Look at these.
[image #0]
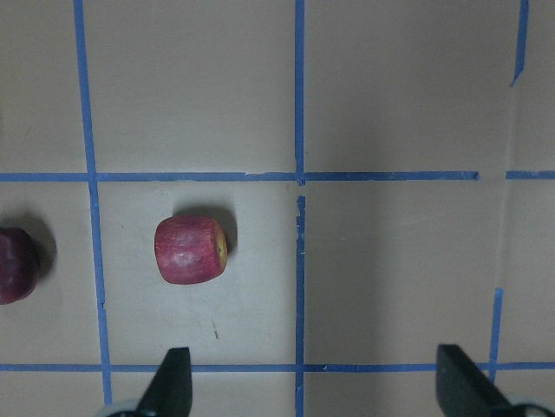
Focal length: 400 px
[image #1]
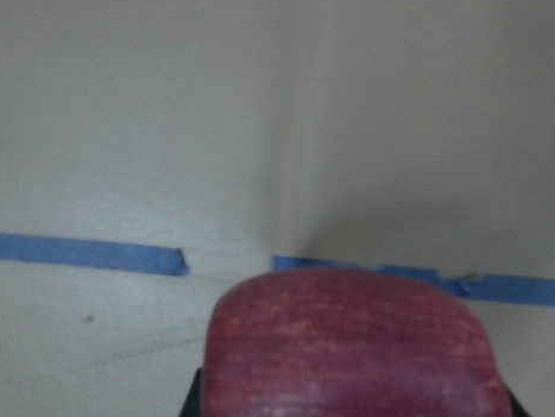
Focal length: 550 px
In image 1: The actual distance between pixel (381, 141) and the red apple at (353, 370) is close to 9 centimeters.
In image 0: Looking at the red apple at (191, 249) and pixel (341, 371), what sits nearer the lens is the red apple at (191, 249).
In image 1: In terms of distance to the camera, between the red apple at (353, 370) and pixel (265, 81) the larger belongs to pixel (265, 81).
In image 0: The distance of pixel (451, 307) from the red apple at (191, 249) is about 32 centimeters.
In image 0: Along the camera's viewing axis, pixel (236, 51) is 44 centimeters out.
